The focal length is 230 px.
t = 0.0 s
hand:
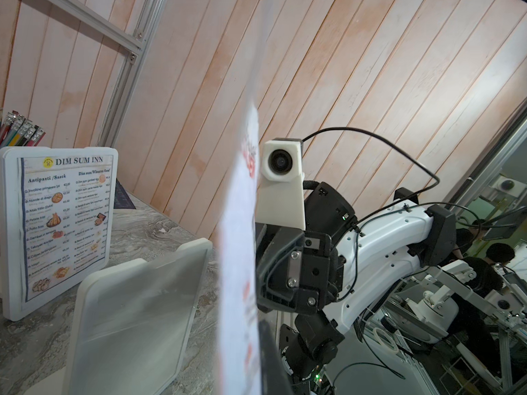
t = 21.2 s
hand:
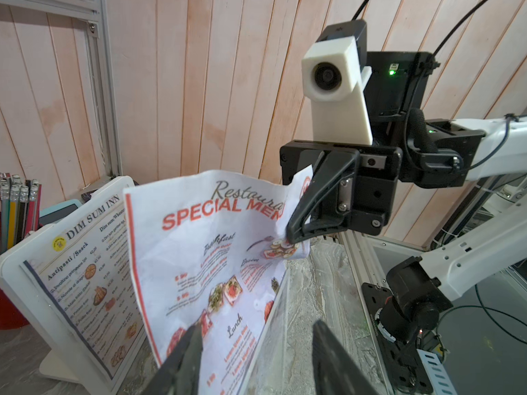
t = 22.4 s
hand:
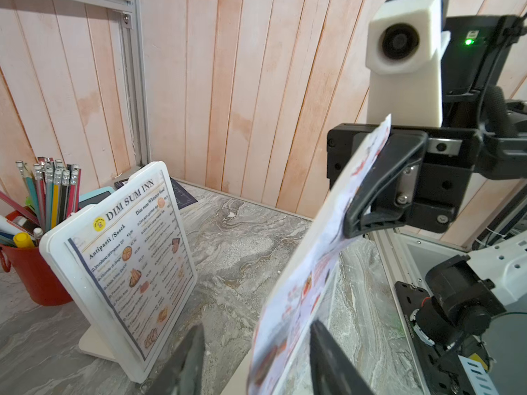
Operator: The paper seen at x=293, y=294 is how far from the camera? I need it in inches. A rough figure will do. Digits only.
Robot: 3
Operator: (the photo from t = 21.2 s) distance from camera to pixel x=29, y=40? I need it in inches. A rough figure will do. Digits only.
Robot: 16
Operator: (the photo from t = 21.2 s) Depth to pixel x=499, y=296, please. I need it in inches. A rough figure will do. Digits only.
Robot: 25
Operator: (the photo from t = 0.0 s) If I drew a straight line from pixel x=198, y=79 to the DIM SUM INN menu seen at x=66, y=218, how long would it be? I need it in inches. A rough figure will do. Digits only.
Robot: 21
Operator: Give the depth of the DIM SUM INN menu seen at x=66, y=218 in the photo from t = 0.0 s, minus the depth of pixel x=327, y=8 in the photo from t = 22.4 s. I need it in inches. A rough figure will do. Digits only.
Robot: -6
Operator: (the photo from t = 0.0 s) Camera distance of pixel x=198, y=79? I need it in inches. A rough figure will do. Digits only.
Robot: 28
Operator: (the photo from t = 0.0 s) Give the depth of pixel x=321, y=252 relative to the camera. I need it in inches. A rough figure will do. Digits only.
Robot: 9
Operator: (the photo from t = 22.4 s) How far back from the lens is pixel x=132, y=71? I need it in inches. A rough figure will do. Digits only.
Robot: 23
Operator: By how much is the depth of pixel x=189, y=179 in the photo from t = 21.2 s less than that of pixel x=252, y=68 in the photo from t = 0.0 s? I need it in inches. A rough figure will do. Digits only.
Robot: 23
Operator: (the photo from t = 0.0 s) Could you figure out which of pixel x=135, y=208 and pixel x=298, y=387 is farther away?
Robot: pixel x=135, y=208
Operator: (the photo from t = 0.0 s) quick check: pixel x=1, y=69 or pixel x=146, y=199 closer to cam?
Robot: pixel x=1, y=69
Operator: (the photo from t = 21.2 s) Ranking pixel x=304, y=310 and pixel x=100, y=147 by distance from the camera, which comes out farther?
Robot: pixel x=100, y=147
